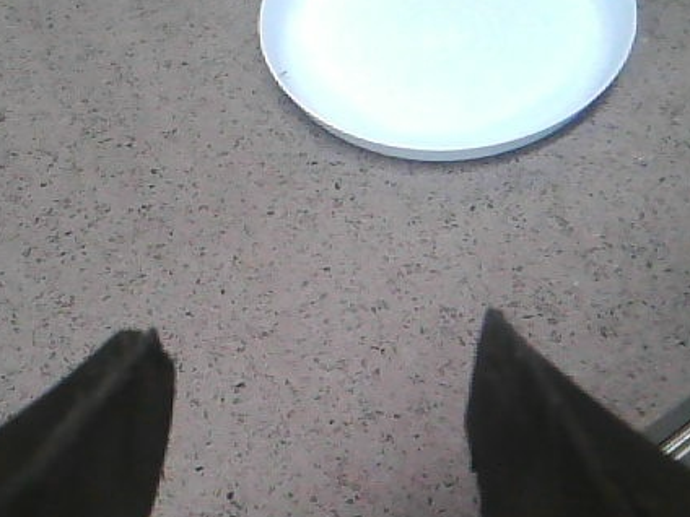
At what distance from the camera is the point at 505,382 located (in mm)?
112

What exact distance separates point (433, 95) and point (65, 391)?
1.016ft

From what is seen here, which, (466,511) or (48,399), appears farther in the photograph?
(466,511)

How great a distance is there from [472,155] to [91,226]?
175mm

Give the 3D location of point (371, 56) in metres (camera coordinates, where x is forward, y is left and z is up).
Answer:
(0.397, -0.014, 0.102)

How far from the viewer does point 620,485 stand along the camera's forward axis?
80mm

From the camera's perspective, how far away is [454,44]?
39.6 cm

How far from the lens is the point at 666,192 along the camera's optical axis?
1.140ft

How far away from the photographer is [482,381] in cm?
12.2

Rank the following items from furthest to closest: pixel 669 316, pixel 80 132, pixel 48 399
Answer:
1. pixel 80 132
2. pixel 669 316
3. pixel 48 399

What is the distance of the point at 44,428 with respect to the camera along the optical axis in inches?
3.41

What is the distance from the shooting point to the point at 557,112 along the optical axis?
1.191 feet

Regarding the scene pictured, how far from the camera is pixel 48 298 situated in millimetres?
344

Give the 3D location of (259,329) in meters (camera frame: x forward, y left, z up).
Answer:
(0.328, 0.035, -0.029)

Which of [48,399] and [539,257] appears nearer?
[48,399]

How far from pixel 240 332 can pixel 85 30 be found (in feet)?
0.702

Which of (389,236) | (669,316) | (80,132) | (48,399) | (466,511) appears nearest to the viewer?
(48,399)

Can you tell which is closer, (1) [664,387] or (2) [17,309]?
(1) [664,387]

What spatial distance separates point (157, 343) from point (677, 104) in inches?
12.72

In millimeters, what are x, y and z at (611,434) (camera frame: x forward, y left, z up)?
(90, -29, -19)

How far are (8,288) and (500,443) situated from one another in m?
0.290

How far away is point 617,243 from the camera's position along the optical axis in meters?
0.337

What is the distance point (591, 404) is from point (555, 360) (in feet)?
0.730
